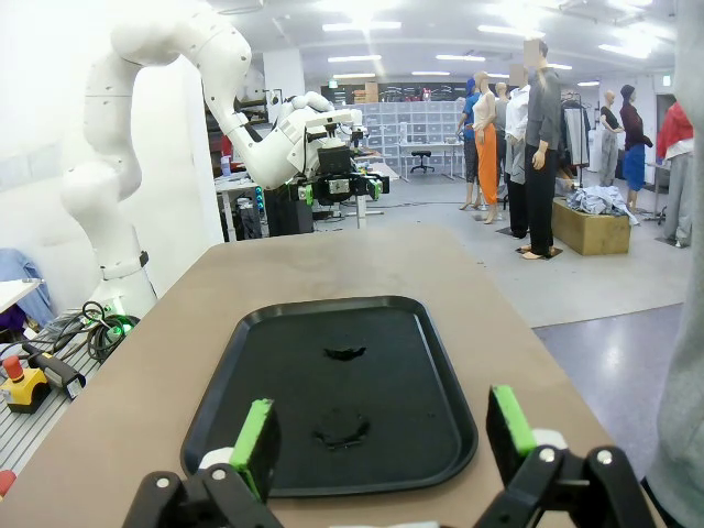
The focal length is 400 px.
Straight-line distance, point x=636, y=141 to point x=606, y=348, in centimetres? 363
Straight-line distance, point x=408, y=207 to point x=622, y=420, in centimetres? 389
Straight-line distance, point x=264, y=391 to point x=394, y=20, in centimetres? 504
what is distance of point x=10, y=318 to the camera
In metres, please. 1.60
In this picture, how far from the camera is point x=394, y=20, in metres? 4.15
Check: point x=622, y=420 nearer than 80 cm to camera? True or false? false
